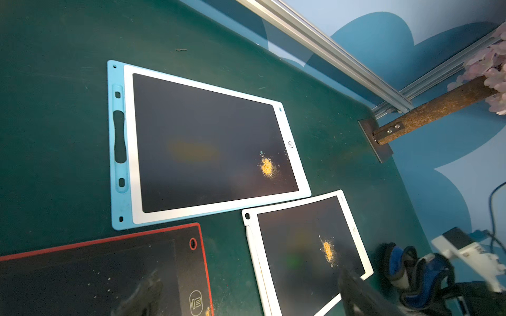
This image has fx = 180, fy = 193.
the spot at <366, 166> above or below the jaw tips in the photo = above
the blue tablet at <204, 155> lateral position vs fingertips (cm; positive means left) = 6
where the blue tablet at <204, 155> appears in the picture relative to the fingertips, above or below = above
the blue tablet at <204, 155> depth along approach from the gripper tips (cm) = 15
